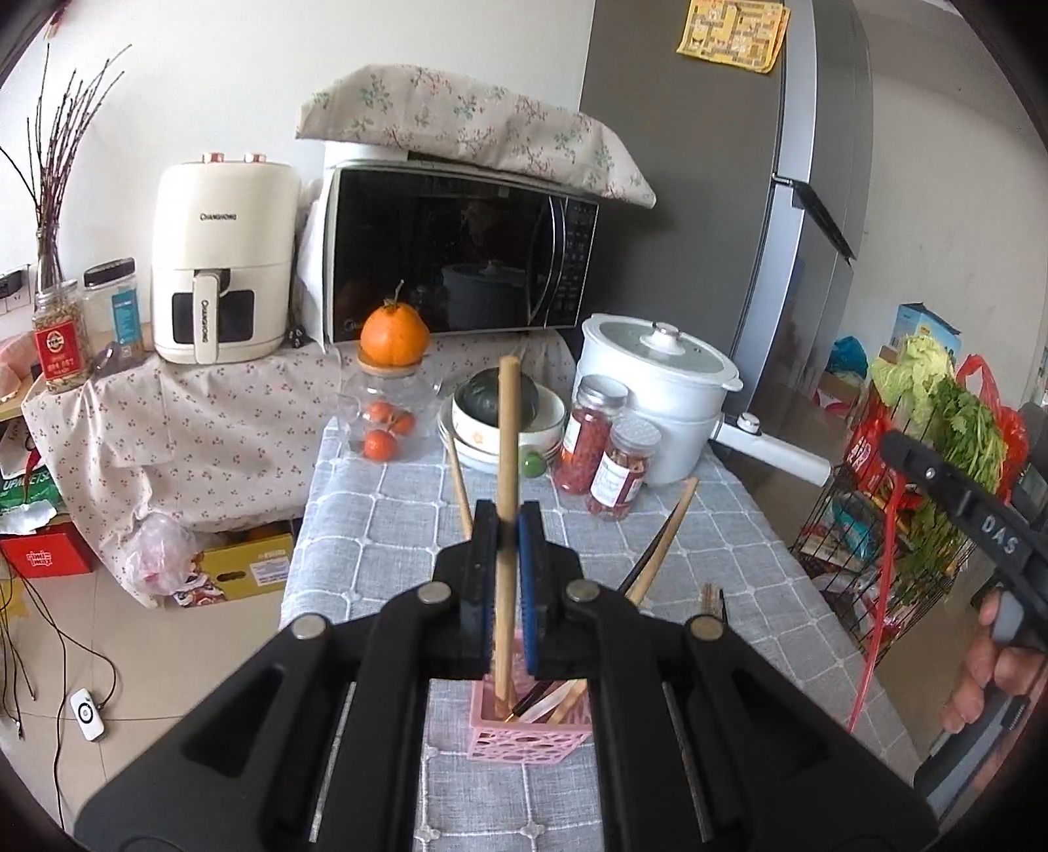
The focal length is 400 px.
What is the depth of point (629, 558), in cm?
41.7
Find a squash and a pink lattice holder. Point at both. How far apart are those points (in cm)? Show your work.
Squash: at (394, 335), depth ≈ 43.0 cm
Pink lattice holder: at (496, 740), depth ≈ 18.3 cm
Difference across the image ≈ 30.6 cm
Depth difference = 43.0 − 18.3 = 24.7 cm
Straight-line distance = √(difference across the image² + depth difference²) = √(30.6² + 24.7²) = 39.3 cm
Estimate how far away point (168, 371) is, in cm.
42.1
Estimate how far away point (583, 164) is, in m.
0.549
